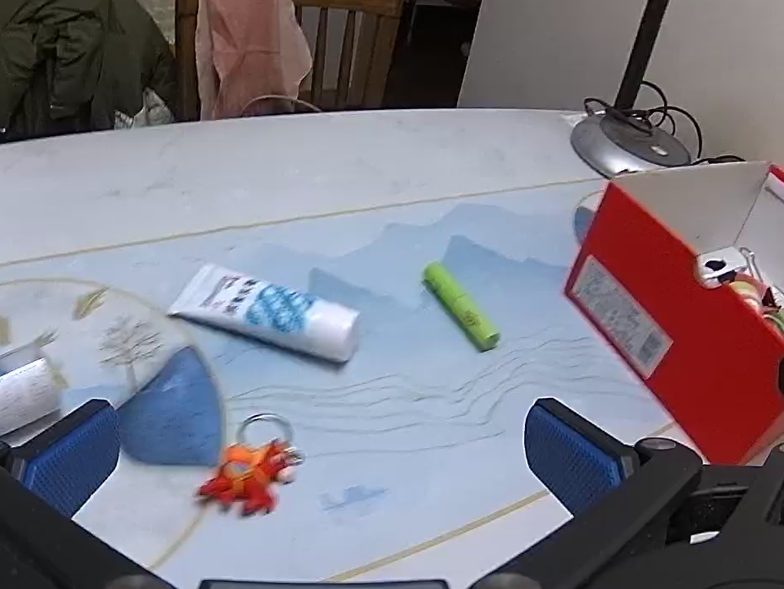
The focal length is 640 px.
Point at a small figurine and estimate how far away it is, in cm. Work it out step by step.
Location: (247, 474)
Endpoints: (225, 448), (279, 482)
Size in the image = √((279 - 225)² + (482 - 448)²) = 64 px
Physical size ≈ 3.5 cm
Distance = focal length · physical size / size in the image = 640 · 3.5 / 64 = 35.0 cm
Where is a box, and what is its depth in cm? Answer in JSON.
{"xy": [698, 345], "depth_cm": 37.5}
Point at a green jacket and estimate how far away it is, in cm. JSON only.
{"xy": [27, 51], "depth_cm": 111.0}
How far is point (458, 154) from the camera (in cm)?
67.0
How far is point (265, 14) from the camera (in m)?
1.15
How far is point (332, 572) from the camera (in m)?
0.29
